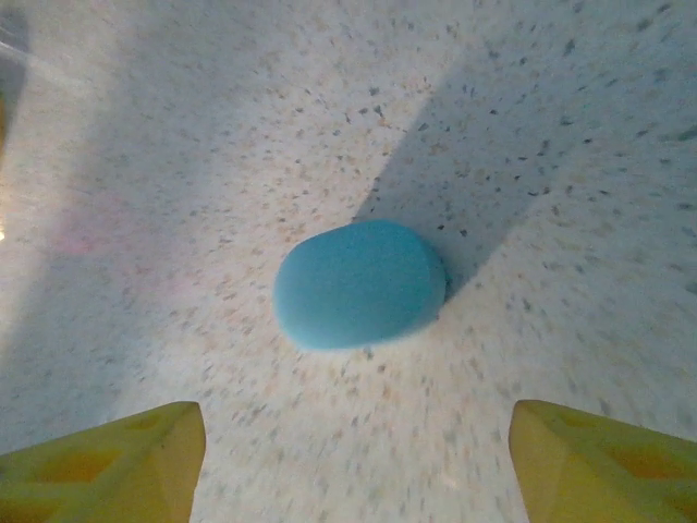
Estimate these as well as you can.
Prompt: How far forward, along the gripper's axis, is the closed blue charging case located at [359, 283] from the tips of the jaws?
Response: 5.0cm

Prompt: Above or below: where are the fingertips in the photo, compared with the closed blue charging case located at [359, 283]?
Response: below

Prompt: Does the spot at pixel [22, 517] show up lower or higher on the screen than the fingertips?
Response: lower

